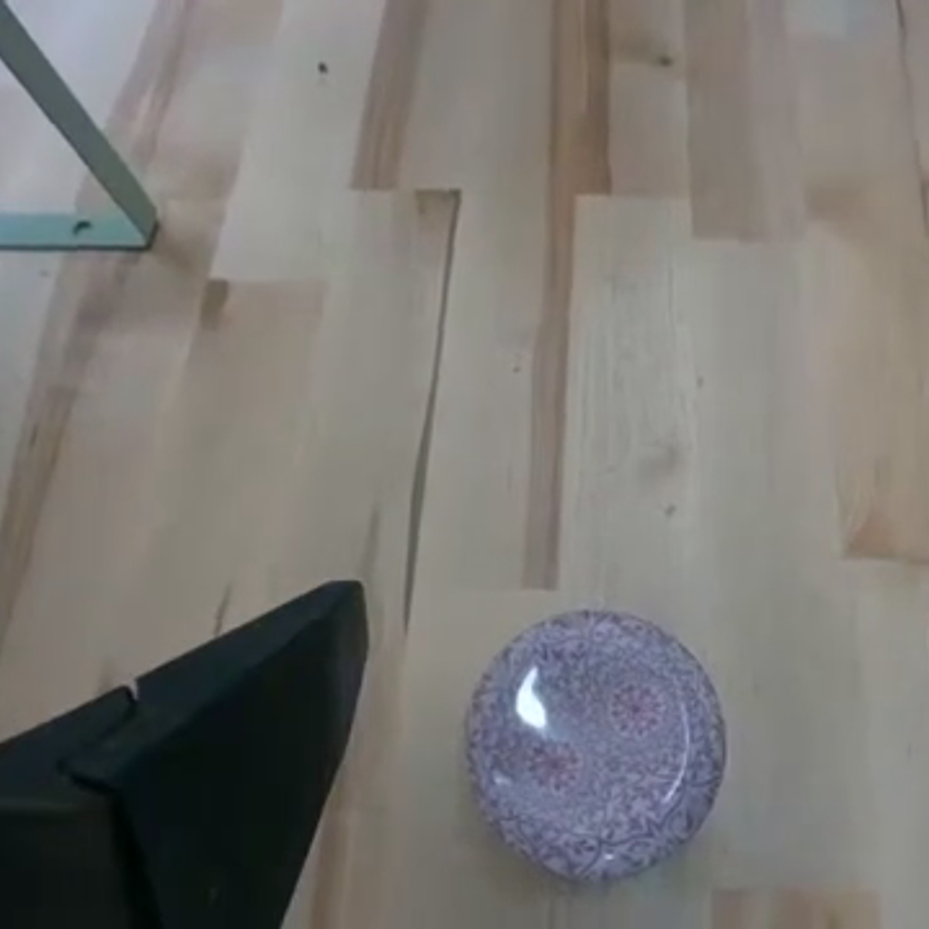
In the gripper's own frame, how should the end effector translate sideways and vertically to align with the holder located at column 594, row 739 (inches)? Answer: You'd move 0.3 in to the left and 2.7 in down.
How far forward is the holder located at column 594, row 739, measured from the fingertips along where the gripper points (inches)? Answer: I'd say 2.5 in.
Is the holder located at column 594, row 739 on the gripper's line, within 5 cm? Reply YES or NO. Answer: NO.
